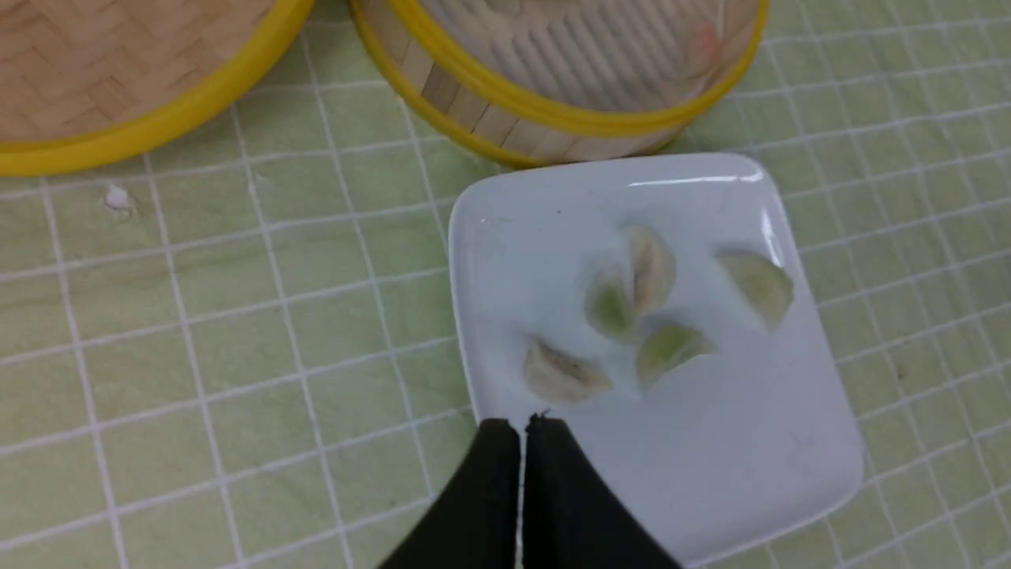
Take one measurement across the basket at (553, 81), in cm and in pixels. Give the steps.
Actual size ≈ 20.2 cm
Edge pixels: (391, 83), (734, 83)
Size in pixels = 734 - 391 = 343 px
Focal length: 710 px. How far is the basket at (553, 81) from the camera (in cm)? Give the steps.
Distance from the camera = focal length × actual size / size in pixels = 710 × 20.2 / 343 = 41.8 cm
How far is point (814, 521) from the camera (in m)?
0.444
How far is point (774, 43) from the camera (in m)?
0.537
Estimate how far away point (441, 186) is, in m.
0.419
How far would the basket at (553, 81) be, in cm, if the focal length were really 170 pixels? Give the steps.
Distance from the camera = focal length × actual size / size in pixels = 170 × 20.2 / 343 = 10.0 cm
